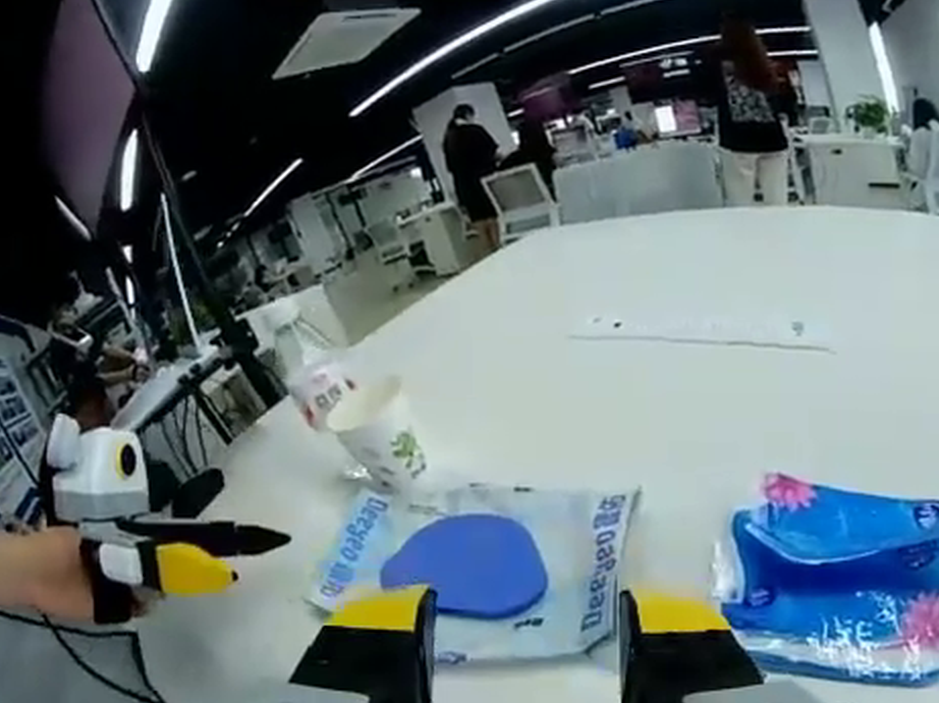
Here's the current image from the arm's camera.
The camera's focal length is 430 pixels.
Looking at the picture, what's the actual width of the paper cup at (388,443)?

approx. 5.4 cm

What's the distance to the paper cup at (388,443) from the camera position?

approx. 30.4 cm

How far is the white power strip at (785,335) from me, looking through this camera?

approx. 35.0 cm

